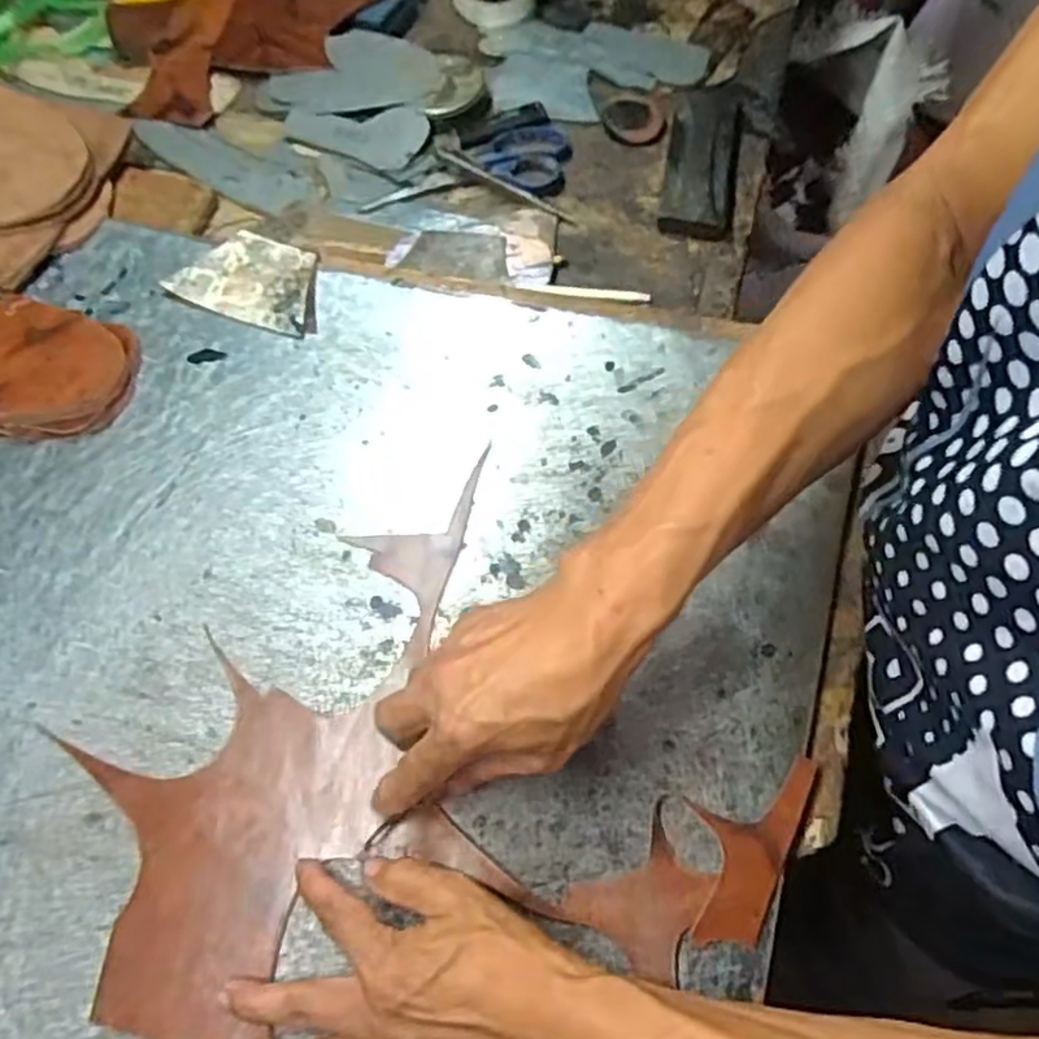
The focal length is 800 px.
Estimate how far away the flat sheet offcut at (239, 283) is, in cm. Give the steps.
Opposite edges: (162, 280), (314, 330)
True size ≈ 12.0 cm
Apparent size = sqrt((314 - 162)^2 + (330 - 280)^2) = 160 px
Depth = focal length * true size / apparent size = 800 * 12.0 / 160 = 60.0 cm
